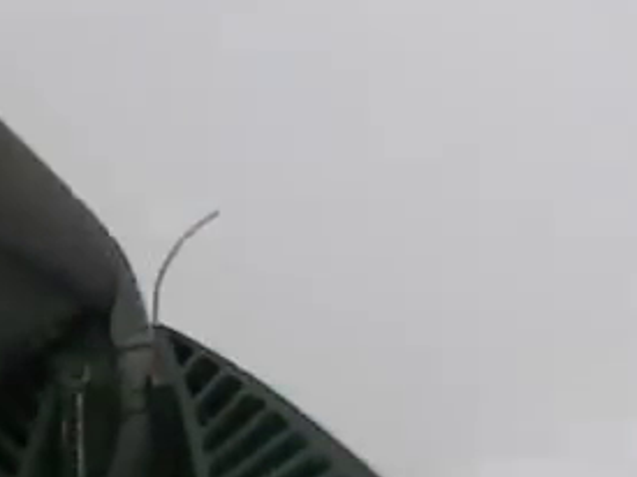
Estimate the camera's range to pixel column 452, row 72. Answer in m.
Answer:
0.295
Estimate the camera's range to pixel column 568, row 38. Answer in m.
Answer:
0.294
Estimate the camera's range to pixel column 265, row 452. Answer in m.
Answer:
0.104
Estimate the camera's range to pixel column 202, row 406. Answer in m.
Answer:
0.112
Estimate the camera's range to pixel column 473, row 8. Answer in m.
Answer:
0.295
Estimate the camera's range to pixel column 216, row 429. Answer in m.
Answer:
0.108
